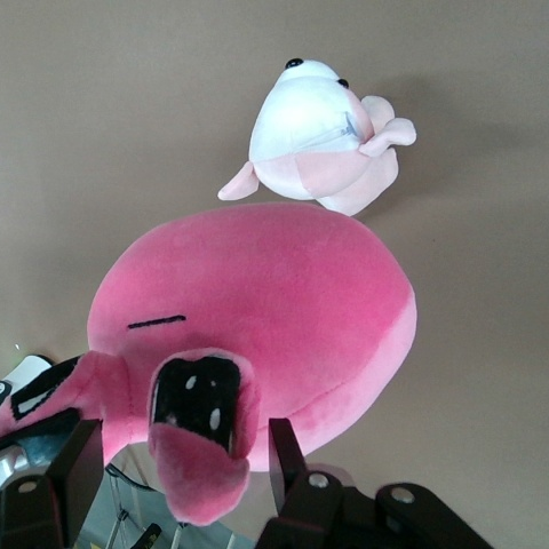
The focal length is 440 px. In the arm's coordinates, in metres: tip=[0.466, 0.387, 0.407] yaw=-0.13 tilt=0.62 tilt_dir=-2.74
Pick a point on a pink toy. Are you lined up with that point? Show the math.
Pink toy: at (239, 317)
Spot straight below the gripper: (184, 437)
Gap right in the image: about -0.003 m
Gap up in the image: about 0.026 m
Image right, in the arm's axes = (cos(yaw), sin(yaw)) = (cos(-0.13), sin(-0.13)) = (0.992, -0.130)
Image up, in the arm's axes = (-sin(yaw), cos(yaw)) = (0.130, 0.992)
Move = gap right * image right + gap up * image up = -0.003 * (0.992, -0.130) + 0.026 * (0.130, 0.992) = (0.000, 0.026) m
New position = tip + move = (0.466, 0.387) + (0.000, 0.026) = (0.466, 0.413) m
Length of the move = sqrt(0.000^2 + 0.026^2) = 0.026 m
Lined up (within 0.02 m)? 0.026 >= 0.02, so no
